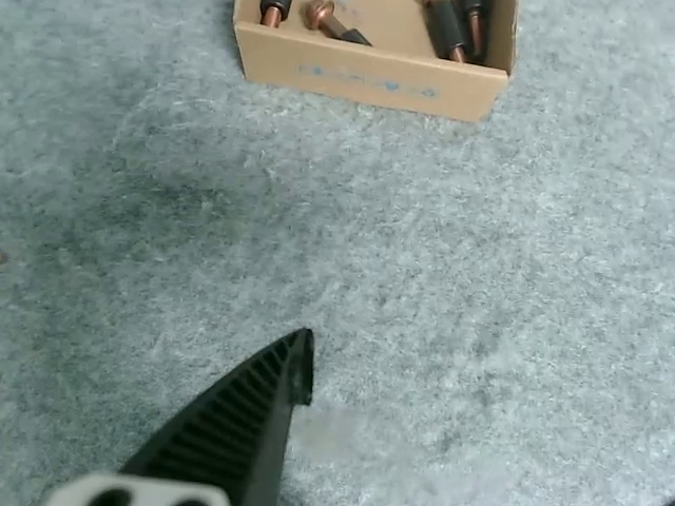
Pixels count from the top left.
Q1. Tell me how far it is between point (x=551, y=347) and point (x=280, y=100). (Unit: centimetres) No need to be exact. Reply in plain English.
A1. The vector from point (x=551, y=347) to point (x=280, y=100) has a length of 22 centimetres.

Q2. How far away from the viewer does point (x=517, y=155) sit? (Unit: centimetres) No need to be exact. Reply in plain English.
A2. From the viewpoint of this photo, point (x=517, y=155) is 31 centimetres away.

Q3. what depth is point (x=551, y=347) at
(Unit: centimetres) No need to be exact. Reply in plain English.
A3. The distance between the lens and point (x=551, y=347) is 28 centimetres.

